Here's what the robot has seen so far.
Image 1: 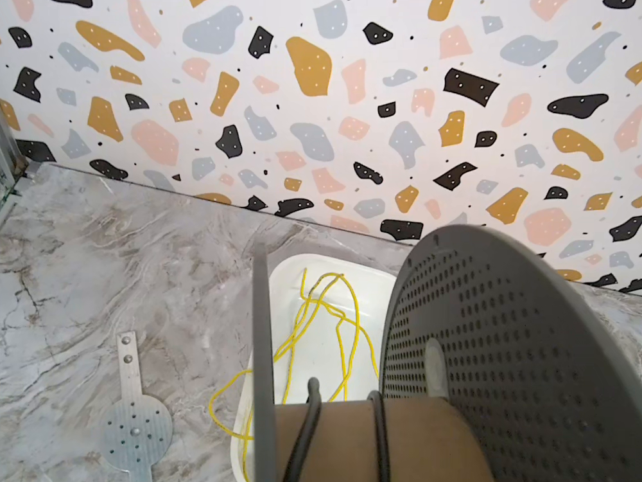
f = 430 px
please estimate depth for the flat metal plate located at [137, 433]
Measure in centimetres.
around 36.7 cm
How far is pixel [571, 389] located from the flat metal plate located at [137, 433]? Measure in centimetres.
around 38.1 cm
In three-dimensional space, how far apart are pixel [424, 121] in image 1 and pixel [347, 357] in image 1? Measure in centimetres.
around 25.1 cm
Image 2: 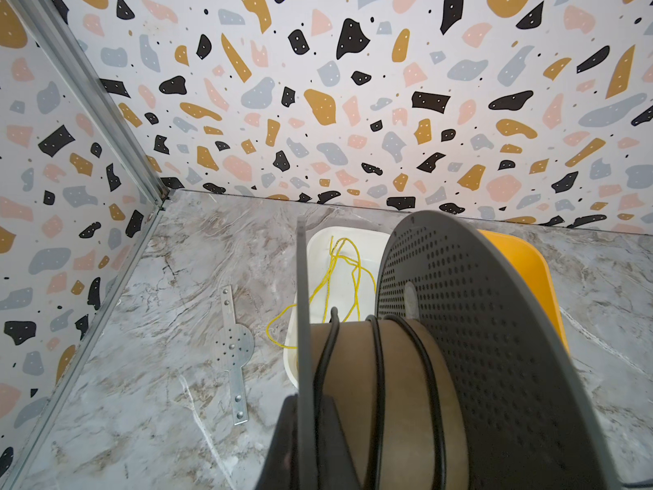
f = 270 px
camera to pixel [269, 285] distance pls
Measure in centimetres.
around 46.7 cm
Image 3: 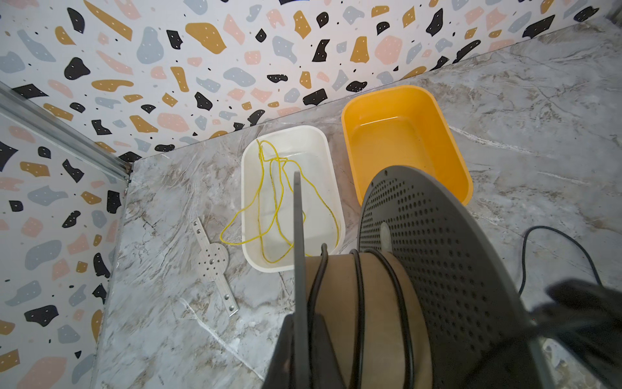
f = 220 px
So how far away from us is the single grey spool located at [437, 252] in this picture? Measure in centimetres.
around 9.7 cm
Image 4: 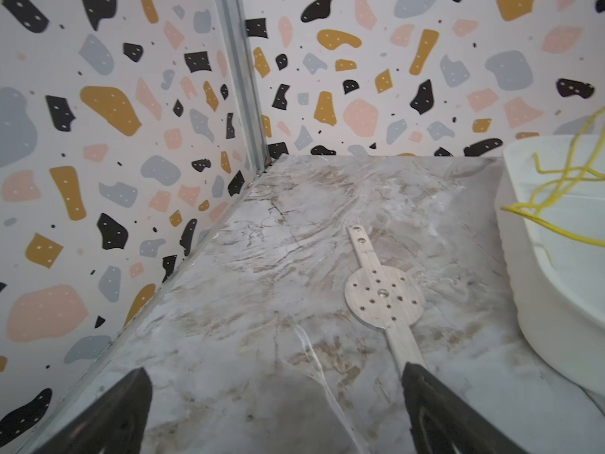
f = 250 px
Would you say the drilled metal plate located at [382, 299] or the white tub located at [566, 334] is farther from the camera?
the drilled metal plate
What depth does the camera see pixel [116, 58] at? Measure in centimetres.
around 26.5 cm
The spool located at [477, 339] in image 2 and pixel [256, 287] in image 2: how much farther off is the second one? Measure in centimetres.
around 36.3 cm
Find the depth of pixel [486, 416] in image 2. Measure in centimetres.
around 9.5 cm
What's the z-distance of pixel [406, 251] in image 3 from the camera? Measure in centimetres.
around 12.1 cm
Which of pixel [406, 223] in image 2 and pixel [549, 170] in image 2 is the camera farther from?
pixel [549, 170] in image 2
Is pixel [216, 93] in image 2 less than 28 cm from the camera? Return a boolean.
false
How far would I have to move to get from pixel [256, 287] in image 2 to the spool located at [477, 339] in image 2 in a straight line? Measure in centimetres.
around 40.6 cm
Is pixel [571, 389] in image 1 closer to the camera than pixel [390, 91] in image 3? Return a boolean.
true
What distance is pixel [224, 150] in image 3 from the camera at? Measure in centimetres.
around 51.4 cm
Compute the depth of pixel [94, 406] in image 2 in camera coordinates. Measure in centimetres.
around 35.9 cm
